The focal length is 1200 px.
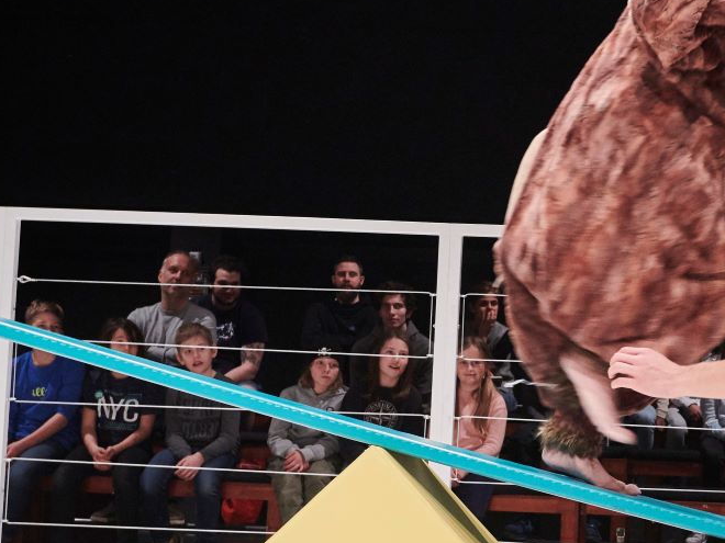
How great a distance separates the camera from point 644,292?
2.66m

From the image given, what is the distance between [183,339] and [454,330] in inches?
39.8

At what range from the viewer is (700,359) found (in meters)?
2.66

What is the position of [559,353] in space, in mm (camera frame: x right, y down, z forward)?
(458, 191, 2767)

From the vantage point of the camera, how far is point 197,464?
3.75m

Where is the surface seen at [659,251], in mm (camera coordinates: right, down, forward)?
(667, -48, 2652)

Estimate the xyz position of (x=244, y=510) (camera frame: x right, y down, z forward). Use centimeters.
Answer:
(-37, 78, 396)

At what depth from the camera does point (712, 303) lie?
2687 mm

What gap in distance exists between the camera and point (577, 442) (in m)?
2.84

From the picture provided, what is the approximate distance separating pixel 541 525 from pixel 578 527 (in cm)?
42

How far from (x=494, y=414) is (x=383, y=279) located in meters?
1.10

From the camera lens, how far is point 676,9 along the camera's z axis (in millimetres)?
2770

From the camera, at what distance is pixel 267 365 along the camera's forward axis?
4469mm

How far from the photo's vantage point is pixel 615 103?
9.14 feet

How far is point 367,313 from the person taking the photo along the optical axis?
3796 mm
